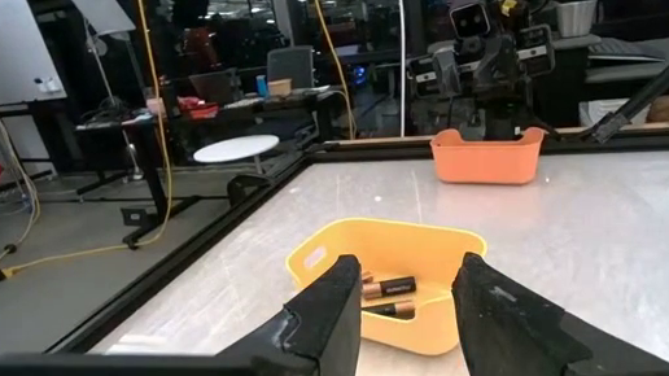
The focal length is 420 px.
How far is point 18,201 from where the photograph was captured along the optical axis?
4337mm

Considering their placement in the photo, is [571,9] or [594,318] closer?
[594,318]

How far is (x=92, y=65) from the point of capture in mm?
3908

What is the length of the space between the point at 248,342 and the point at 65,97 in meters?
4.677

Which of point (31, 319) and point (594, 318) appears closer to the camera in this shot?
point (594, 318)

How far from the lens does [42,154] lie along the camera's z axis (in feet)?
14.560

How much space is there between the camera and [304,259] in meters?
0.373

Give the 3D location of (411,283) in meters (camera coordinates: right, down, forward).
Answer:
(0.070, 0.086, 0.374)

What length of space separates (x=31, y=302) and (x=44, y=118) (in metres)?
2.590

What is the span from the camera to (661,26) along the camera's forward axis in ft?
7.428

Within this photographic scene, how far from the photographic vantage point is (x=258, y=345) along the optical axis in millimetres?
62

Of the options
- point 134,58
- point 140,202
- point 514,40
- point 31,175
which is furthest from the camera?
point 31,175

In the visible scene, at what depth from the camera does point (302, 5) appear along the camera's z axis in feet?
11.880

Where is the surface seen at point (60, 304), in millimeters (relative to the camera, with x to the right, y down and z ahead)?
(-1465, 624, 2289)

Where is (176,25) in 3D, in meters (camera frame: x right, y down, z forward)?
(-1.363, -1.412, 3.769)

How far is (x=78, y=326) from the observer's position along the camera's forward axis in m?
0.403

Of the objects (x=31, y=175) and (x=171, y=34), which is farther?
(x=31, y=175)

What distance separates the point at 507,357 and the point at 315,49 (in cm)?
375.7

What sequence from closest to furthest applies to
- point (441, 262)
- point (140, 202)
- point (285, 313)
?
point (285, 313) → point (441, 262) → point (140, 202)

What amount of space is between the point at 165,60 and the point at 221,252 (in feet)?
11.136

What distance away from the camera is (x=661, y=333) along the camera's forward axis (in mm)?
285

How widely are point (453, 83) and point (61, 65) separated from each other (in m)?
4.439

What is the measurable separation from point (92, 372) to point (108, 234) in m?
3.588
